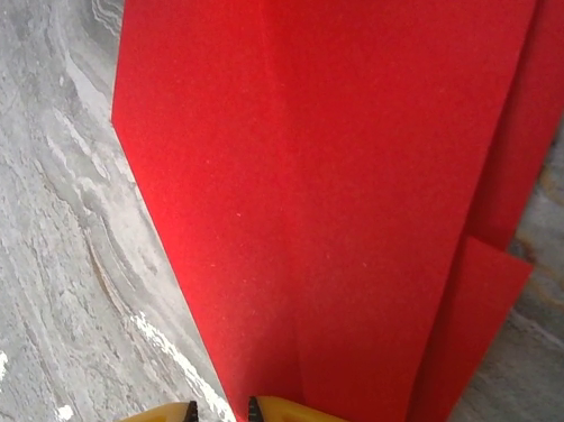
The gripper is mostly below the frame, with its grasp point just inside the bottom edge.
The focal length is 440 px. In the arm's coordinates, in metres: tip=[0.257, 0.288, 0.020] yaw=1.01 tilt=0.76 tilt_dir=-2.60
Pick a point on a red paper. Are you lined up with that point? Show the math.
Red paper: at (489, 278)
Going straight down, the gripper lands at: (249, 405)
Gap right in the picture ≈ 0.046 m
Gap up in the picture ≈ 0.034 m
Picture right, in the arm's axes = (cos(yaw), sin(yaw)) = (cos(1.01), sin(1.01)) = (0.532, 0.847)
Picture up, in the arm's axes = (-sin(yaw), cos(yaw)) = (-0.847, 0.532)
Move = gap right × picture right + gap up × picture up = 0.046 × (0.532, 0.847) + 0.034 × (-0.847, 0.532) = (-0.004, 0.057) m
Goal = tip + move = (0.257, 0.288) + (-0.004, 0.057) = (0.253, 0.345) m
Length of the move = √((-0.004)² + 0.057²) = 0.057 m
Lined up (within 0.02 m)? 0.057 ≥ 0.02, so no
